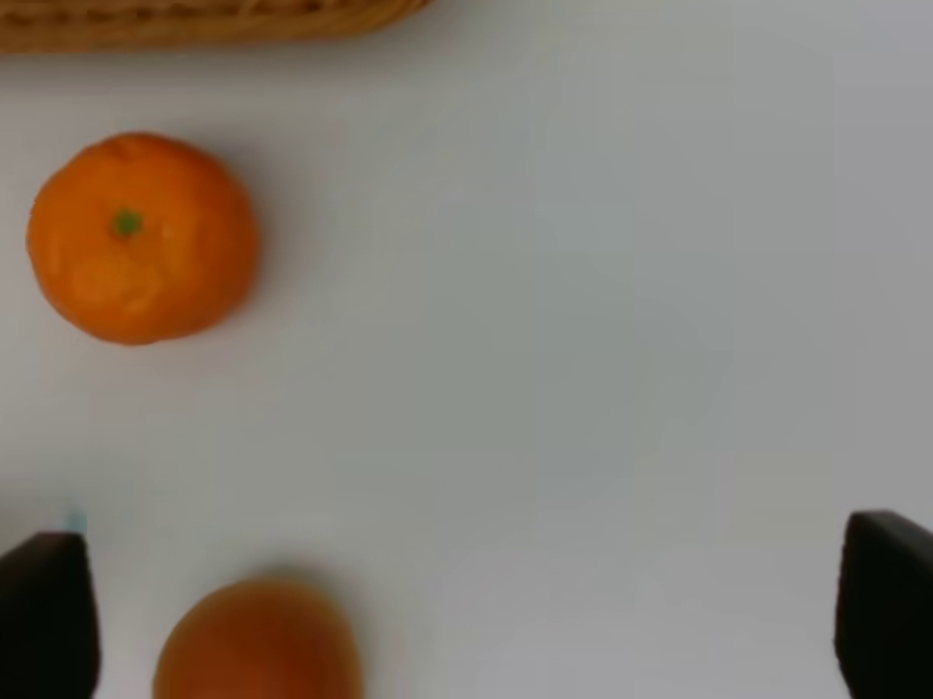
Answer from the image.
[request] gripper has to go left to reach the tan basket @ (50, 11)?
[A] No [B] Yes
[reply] B
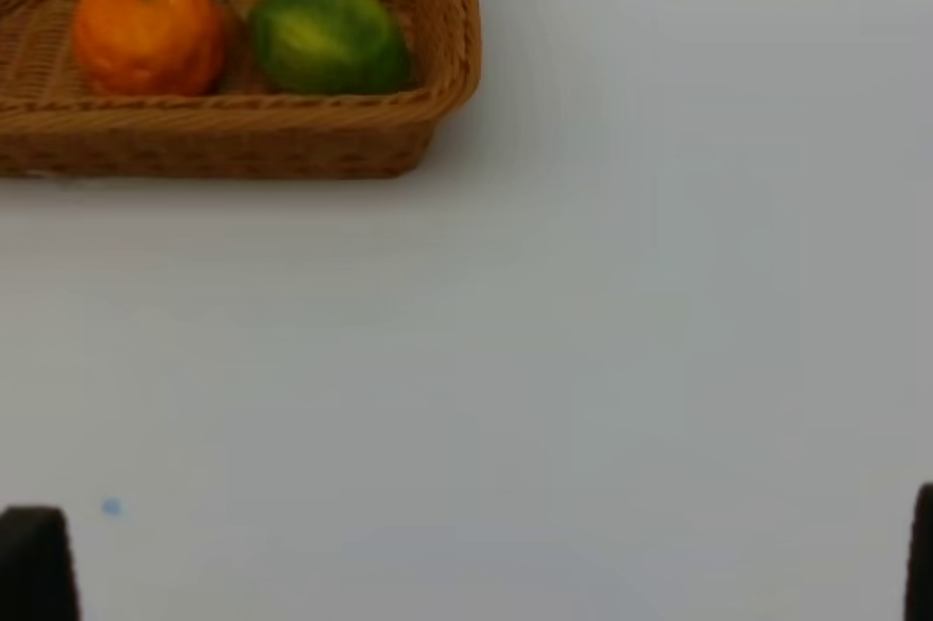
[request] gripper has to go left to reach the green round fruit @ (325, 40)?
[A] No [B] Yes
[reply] B
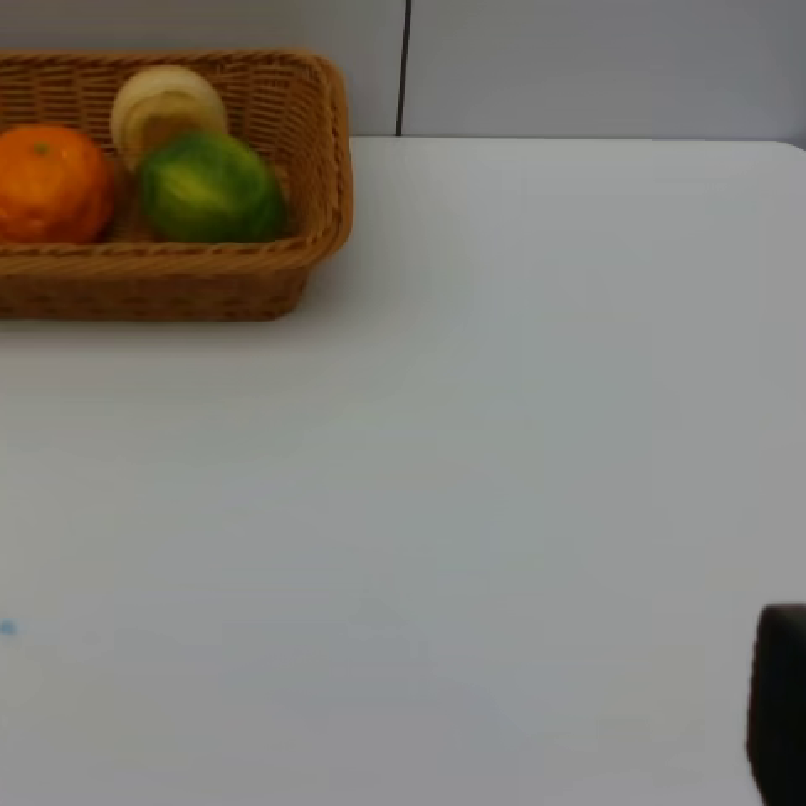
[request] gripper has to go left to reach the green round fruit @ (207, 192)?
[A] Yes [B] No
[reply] A
